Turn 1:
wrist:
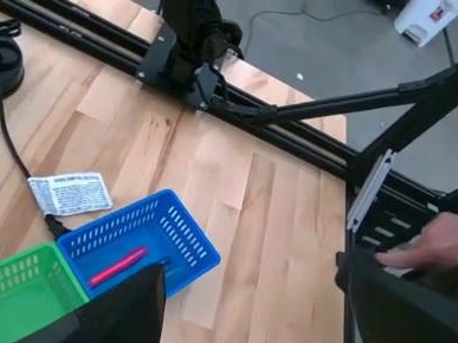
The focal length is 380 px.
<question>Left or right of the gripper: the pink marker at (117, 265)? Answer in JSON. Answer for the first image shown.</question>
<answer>{"estimate": "left"}</answer>
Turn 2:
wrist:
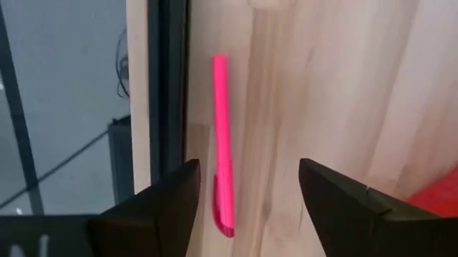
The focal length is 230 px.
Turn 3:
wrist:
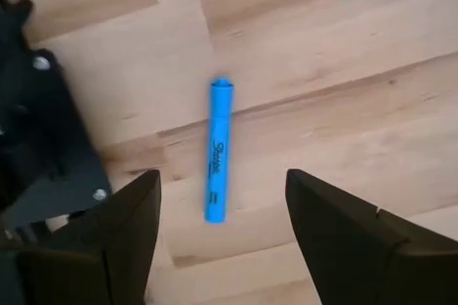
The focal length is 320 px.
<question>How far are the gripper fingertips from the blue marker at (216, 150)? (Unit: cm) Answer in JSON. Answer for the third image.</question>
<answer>{"estimate_cm": 14.5}</answer>
